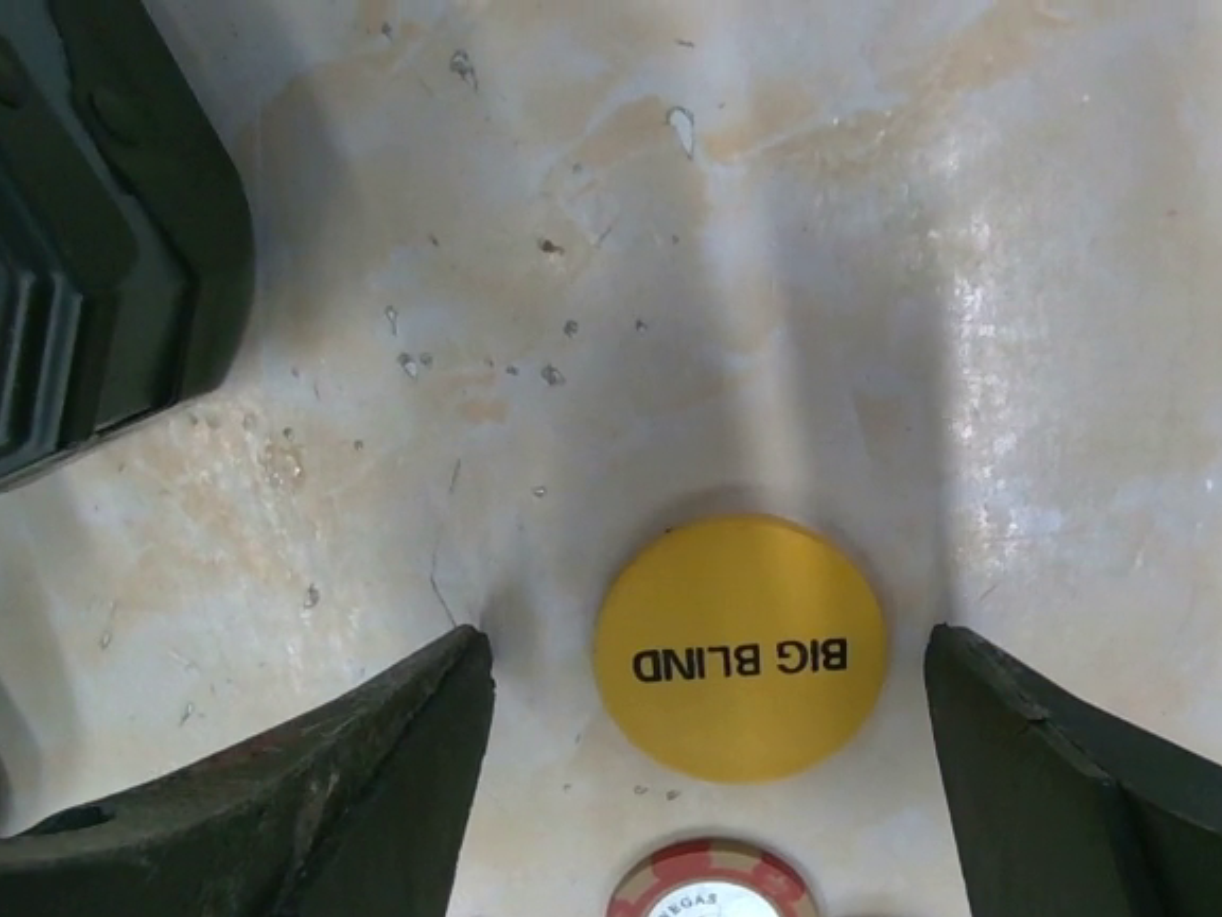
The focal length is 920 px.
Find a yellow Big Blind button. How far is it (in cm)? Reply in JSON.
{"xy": [741, 635], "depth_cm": 14.8}
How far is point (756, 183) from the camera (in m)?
0.128
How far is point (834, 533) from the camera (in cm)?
14.5
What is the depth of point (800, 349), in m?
0.136
